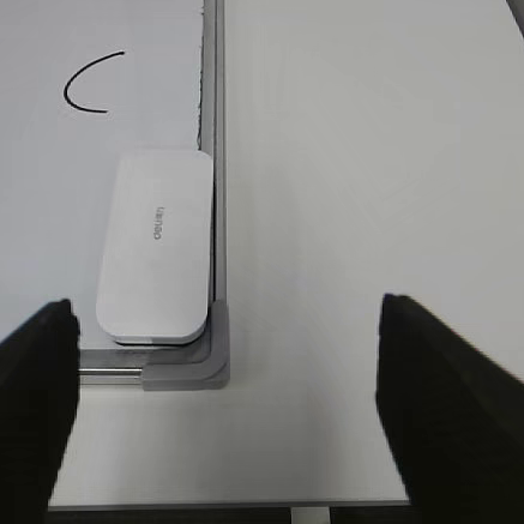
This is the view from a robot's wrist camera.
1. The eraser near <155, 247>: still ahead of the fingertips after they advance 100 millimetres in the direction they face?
Yes.
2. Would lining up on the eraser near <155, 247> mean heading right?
No.
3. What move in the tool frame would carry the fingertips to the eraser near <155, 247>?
Left by 39 millimetres, down by 86 millimetres, forward by 206 millimetres.
